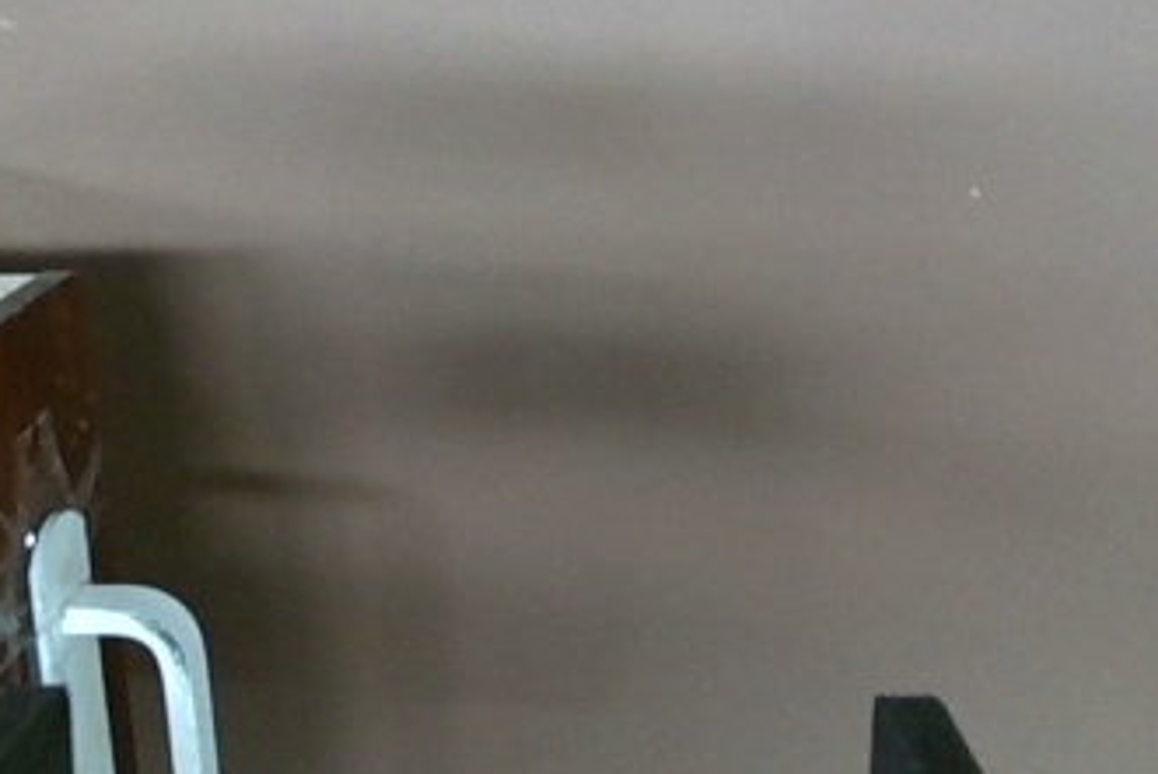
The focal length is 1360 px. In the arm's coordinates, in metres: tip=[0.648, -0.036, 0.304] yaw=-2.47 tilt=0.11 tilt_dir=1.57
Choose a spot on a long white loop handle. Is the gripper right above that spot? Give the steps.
Long white loop handle: pixel (78, 611)
Spot straight below the gripper: (579, 144)
Error right in the picture ≈ -0.119 m
Error up in the picture ≈ -0.090 m
Picture right, in the arm's axes = (cos(yaw), sin(yaw)) = (cos(-2.47), sin(-2.47)) = (-0.783, -0.622)
Picture up, in the arm's axes = (-sin(yaw), cos(yaw)) = (0.622, -0.783)
Move = error right * picture right + error up * picture up = -0.119 * (-0.783, -0.622) + (-0.090) * (0.622, -0.783) = (0.037, 0.144) m
New position = tip + move = (0.648, -0.036) + (0.037, 0.144) = (0.685, 0.108) m
Distance to move = sqrt(0.037^2 + 0.144^2) = 0.149 m
Lined up (within 0.02 m)? 0.149 >= 0.02, so no
